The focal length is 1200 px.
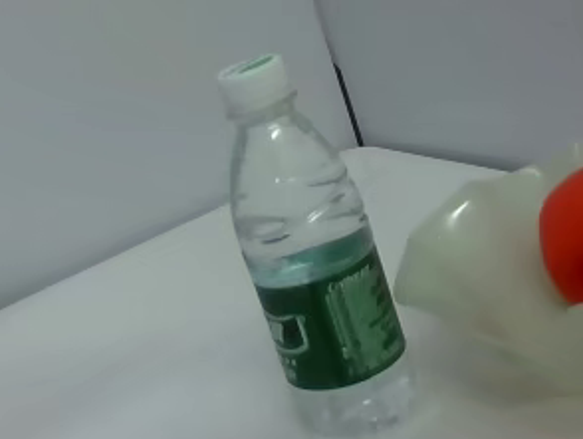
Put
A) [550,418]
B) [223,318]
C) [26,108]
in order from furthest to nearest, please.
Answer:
[26,108] → [223,318] → [550,418]

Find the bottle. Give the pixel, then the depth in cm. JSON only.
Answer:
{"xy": [324, 291], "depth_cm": 54.2}

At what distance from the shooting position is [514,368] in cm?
58.8

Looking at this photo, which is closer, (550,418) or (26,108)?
(550,418)

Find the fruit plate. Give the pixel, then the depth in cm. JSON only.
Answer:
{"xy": [484, 300], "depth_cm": 61.7}

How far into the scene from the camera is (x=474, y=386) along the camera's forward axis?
584mm

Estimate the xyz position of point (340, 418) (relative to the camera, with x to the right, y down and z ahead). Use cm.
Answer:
(2.2, 9.2, 56.8)

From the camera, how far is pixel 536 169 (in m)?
0.672

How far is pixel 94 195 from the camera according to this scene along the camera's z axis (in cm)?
94.4

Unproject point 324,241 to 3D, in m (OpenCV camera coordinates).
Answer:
(0.015, 0.010, 0.540)

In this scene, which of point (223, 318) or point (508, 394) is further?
point (223, 318)

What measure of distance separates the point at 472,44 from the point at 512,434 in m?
0.367

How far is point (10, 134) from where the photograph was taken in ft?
2.964

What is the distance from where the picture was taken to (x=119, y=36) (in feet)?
3.041

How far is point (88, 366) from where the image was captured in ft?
2.468

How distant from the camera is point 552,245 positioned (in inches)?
23.68

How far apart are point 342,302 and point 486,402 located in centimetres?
8.4

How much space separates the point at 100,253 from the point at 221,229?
10.4 cm
